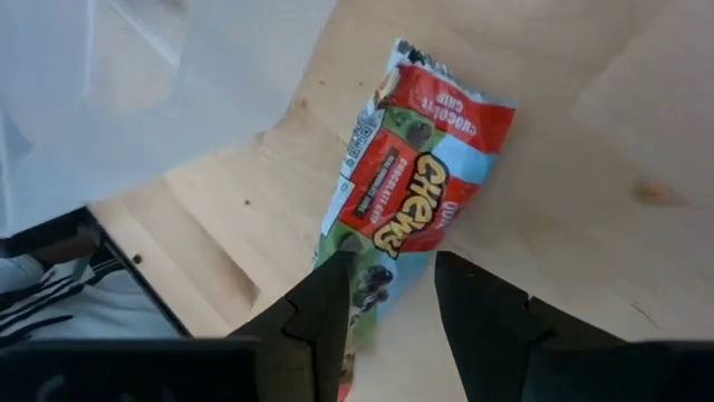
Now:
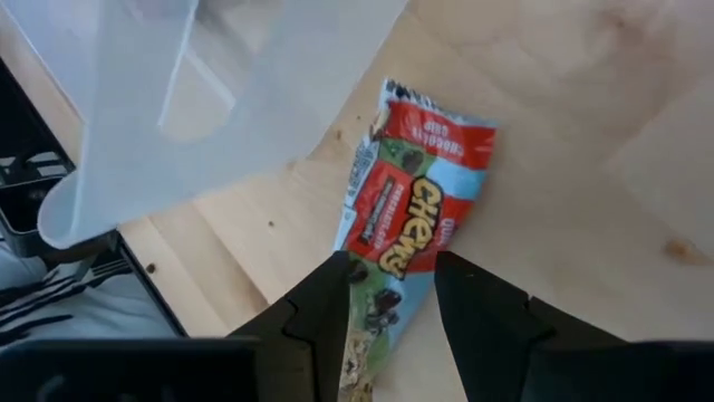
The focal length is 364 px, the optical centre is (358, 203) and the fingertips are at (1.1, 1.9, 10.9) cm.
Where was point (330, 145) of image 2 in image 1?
[297, 115]
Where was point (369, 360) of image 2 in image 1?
[356, 333]
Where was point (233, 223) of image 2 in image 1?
[210, 205]
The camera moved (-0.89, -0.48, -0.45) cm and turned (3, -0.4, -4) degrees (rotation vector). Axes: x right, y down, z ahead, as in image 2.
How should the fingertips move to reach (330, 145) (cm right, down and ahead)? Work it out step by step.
In image 1: (297, 115)
Lens distortion: small
With the camera's turn undone = (297, 115) rotated by (-3, 0.4, 4) degrees = (306, 131)
Disparity in x = 306 − 330 = -24 px
Pixels from centre = 306 − 358 = -52 px
Depth = (focal length × move right − pixels from centre × move ahead) ÷ disparity = (364 × (-0.89) − (-52) × (-0.45)) ÷ (-24) = (-323.96 − 23.4) ÷ (-24) = -347.36 ÷ (-24) = 14.5 cm
Right of the camera = (x − centre x) × depth ÷ focal length = (330 − 358) × 14.5 ÷ 364 = -1.1 cm
Down from the camera = (y − centre y) × depth ÷ focal length = (145 − 203) × 14.5 ÷ 364 = -2.3 cm
From the fingertips = (right, down, depth) − fingertips = (-1.1, -2.3, 14.5) − (1.1, 1.9, 10.9) = (-2.2, -4.2, 3.6) cm
Is that point where the fingertips would close? no
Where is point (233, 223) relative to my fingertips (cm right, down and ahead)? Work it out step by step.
In image 1: (210, 205)
Lens distortion: small
With the camera's turn undone = (210, 205) rotated by (-3, 0.4, 4) degrees = (212, 214)
Disparity in x = 212 − 233 = -21 px
Pixels from centre = 212 − 358 = -146 px
Depth = (focal length × move right − pixels from centre × move ahead) ÷ disparity = (364 × (-0.89) − (-146) × (-0.45)) ÷ (-21) = (-323.96 − 65.7) ÷ (-21) = -389.66 ÷ (-21) = 18.6 cm
Right of the camera = (x − centre x) × depth ÷ focal length = (233 − 358) × 18.6 ÷ 364 = -6.4 cm
Down from the camera = (y − centre y) × depth ÷ focal length = (223 − 203) × 18.6 ÷ 364 = 1.0 cm
From the fingertips = (right, down, depth) − fingertips = (-6.4, 1.0, 18.6) − (1.1, 1.9, 10.9) = (-7.5, -0.9, 7.7) cm
Is that point where the fingertips would close? no
